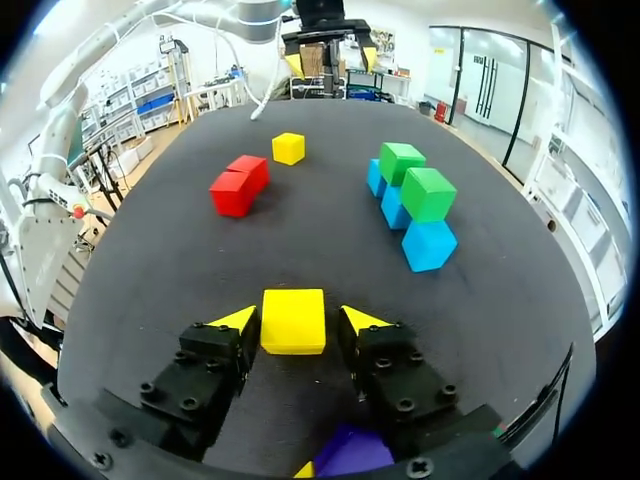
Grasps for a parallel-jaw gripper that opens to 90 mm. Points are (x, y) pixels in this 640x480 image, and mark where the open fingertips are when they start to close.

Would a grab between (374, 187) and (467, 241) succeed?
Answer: Yes

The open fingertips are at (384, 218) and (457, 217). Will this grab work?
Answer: Yes

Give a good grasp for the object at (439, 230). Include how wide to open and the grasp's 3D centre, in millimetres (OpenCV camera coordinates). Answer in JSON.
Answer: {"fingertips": [[371, 189], [461, 224]], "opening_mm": 83, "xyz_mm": [90, -21, 152]}

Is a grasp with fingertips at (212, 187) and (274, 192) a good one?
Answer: Yes

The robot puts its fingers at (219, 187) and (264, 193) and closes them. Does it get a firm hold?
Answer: Yes

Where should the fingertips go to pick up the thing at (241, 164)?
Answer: [[209, 198], [263, 201]]

